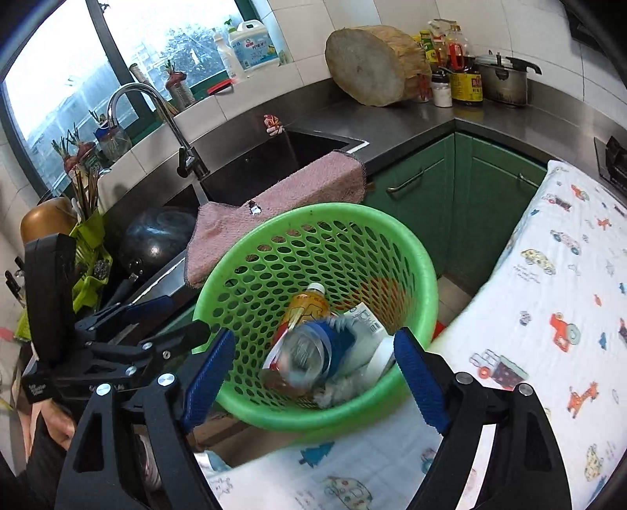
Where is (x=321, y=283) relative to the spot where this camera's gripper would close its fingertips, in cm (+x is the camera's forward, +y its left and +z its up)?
(28.0, -1.4, 0.8)

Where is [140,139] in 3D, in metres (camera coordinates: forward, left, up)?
(0.611, 0.620, 0.459)

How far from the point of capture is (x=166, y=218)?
0.523 m

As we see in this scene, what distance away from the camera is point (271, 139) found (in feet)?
2.270

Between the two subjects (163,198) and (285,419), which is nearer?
(285,419)

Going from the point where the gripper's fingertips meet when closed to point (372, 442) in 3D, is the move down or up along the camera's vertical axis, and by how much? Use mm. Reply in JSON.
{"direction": "down", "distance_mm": 95}

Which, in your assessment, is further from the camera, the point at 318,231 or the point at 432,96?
the point at 432,96

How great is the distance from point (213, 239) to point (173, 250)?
14.7 cm

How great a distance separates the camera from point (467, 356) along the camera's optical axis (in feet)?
0.516

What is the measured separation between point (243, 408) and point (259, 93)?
887mm

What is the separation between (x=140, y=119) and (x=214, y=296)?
0.795m

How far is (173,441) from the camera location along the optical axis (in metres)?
0.046

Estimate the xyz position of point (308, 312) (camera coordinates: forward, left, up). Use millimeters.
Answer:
(326, 5, -62)

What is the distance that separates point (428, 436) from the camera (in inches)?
5.13

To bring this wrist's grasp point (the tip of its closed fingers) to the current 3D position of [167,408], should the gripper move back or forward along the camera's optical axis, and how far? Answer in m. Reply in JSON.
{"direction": "back", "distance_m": 0.071}

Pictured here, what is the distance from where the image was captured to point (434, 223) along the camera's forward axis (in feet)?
2.250

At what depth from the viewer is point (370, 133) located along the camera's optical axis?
50.8 cm

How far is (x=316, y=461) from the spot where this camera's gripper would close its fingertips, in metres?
0.115

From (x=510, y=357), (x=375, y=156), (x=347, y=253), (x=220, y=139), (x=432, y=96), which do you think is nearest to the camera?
(x=510, y=357)

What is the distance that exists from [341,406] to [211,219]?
0.407 metres

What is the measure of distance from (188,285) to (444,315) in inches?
36.08

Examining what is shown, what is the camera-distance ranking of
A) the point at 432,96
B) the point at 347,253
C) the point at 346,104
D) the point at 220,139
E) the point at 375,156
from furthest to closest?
the point at 346,104, the point at 220,139, the point at 432,96, the point at 375,156, the point at 347,253

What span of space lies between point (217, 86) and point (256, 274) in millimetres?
708

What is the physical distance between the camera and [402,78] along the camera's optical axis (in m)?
0.467

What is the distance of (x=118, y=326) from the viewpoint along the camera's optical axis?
167mm

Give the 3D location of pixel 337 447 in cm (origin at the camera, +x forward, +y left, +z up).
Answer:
(14.6, -1.9, -13.8)

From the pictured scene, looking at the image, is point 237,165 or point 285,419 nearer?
point 285,419
